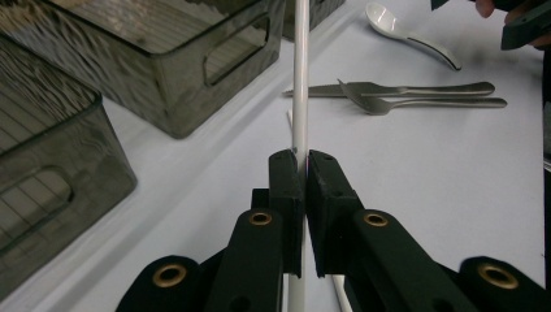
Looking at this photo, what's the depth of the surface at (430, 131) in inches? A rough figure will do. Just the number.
10
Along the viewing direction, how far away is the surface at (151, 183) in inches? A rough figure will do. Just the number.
8
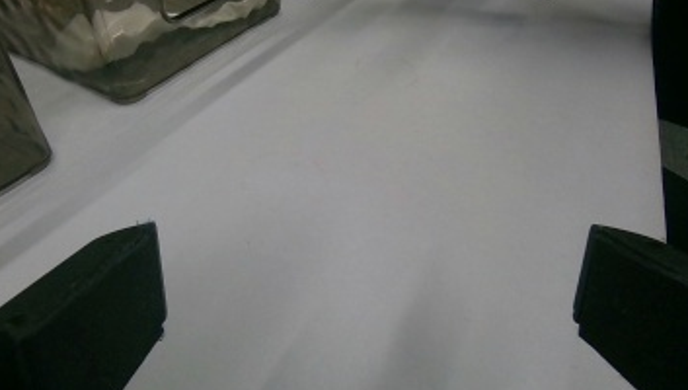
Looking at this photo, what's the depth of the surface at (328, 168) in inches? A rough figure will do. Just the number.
8
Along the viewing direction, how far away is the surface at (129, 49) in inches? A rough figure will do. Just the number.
8
